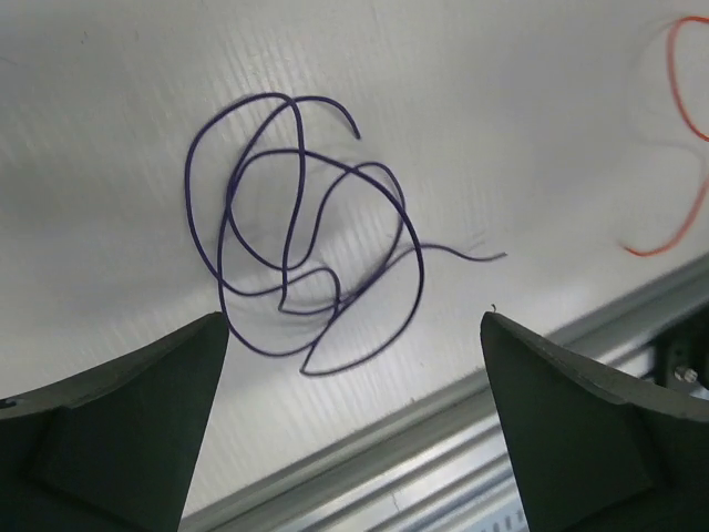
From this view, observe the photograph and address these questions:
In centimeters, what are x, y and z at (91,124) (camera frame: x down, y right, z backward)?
(-5.5, -8.9, -15.7)

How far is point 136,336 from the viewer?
0.613ft

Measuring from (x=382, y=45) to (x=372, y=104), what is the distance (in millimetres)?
24

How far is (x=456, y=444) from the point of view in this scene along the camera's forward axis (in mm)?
279

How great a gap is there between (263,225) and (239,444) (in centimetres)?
11.4

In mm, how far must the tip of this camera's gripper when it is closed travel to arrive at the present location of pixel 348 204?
70

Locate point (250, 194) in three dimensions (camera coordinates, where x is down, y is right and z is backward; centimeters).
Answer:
(-3.5, -3.8, -18.3)

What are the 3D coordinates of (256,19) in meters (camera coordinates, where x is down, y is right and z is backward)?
(-0.097, -0.032, -0.163)

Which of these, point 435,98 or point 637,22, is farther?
point 637,22

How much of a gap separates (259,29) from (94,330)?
13.7cm

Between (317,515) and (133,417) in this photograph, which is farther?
(317,515)

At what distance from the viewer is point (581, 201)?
0.808 ft

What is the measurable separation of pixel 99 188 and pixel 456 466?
26.0 centimetres

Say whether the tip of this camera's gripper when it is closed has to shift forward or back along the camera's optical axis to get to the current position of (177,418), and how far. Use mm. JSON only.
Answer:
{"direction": "back", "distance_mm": 37}

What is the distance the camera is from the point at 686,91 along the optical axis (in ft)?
0.823

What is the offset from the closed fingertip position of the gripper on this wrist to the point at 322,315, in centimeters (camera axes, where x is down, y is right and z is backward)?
(0.1, -0.8, -6.3)

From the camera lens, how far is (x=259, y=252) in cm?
19.2

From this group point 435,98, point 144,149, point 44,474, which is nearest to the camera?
point 44,474

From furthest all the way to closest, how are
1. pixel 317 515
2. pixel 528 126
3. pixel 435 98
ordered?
pixel 317 515
pixel 528 126
pixel 435 98

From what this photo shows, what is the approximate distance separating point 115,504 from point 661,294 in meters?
0.350

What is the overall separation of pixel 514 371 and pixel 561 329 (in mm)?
183

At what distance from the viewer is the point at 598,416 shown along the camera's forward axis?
0.077m

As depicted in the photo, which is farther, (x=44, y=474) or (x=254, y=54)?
(x=254, y=54)

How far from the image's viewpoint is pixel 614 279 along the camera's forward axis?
0.279m

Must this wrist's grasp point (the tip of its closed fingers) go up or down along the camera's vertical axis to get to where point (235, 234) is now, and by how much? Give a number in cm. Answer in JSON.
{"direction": "up", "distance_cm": 3.6}

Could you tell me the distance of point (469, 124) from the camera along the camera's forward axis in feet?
0.676

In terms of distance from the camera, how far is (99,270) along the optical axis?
173 mm
